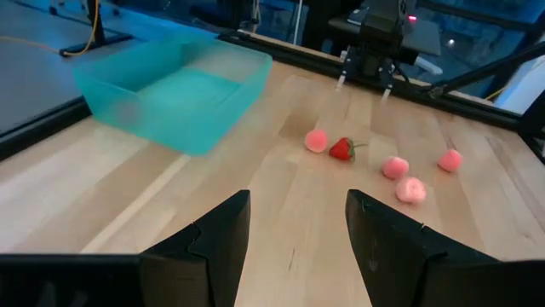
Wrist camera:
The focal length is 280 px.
Query: How far should the hand move laterally to line up with the tray @ 170,85?
Result: Measured sideways from the fingers, the position of the tray @ 170,85 is 19.2 cm to the left.
Query: Approach-axis distance from fingertips to the tray @ 170,85, please.
Result: The axial distance from the jaws to the tray @ 170,85 is 39.1 cm.
